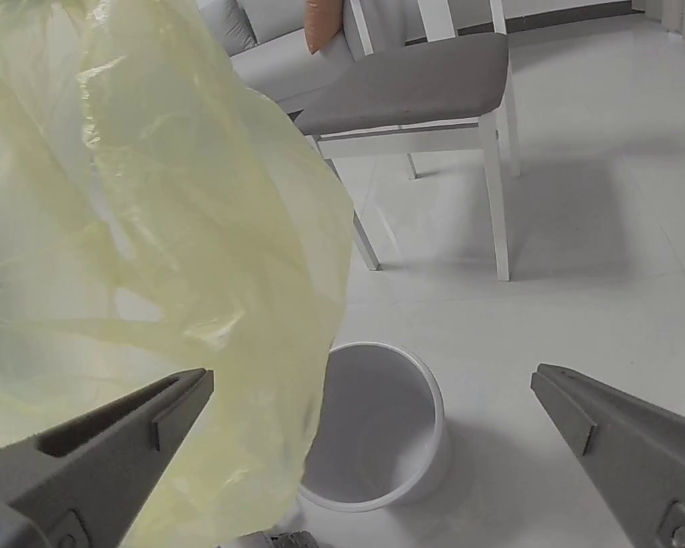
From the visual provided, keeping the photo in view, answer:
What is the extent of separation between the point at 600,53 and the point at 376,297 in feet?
5.001

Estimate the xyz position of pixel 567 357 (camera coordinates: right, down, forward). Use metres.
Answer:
(0.410, 0.171, 0.577)

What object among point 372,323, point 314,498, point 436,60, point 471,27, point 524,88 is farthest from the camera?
point 471,27

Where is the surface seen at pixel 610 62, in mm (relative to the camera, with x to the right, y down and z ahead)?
(1172, -867, 1064)

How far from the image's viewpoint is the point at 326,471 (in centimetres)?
53.0

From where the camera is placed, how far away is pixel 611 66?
1036 millimetres

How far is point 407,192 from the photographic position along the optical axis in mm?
1051

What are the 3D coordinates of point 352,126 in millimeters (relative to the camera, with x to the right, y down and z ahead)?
(15, -237, 530)

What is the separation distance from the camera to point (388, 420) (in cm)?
65.4

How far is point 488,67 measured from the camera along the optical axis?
48.2cm

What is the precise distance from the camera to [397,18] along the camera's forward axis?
141.0cm

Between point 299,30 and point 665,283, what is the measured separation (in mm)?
1903

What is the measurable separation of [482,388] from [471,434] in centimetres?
8.8

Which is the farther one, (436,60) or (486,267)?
(486,267)

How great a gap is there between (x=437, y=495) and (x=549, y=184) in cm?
79.6

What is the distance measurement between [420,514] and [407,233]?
2.167 feet

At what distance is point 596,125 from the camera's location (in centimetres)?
88.5

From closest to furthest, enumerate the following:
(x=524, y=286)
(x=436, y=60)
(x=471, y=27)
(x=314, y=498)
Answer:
(x=314, y=498) < (x=436, y=60) < (x=524, y=286) < (x=471, y=27)

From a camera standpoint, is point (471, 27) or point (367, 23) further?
point (471, 27)

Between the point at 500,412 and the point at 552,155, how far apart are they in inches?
30.02

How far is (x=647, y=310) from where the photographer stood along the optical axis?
1.778 feet

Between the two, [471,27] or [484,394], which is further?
[471,27]

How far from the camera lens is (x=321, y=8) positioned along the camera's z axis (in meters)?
1.062
